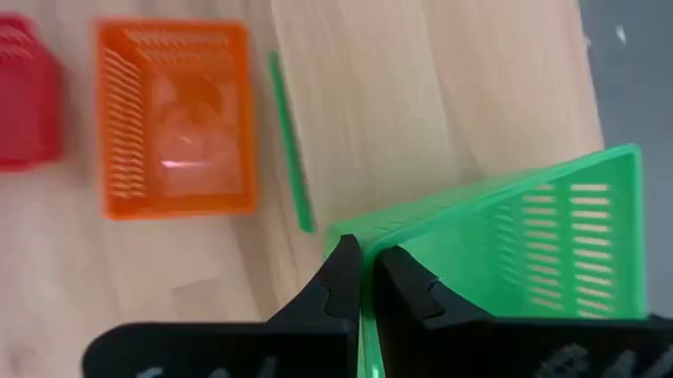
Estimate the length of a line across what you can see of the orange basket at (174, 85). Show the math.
Real size ≈ 15.2 cm
Edges: (170, 21), (180, 214)
Size in the image = √((180 − 170)² + (214 − 21)²) = 193 px
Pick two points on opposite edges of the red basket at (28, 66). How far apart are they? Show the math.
Real size ≈ 10.7 cm
Edges: (30, 21), (30, 167)
Size in the image = 167 − 21 = 146 px
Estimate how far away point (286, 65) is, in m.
0.187
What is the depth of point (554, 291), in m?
0.193
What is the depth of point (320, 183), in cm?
19.2
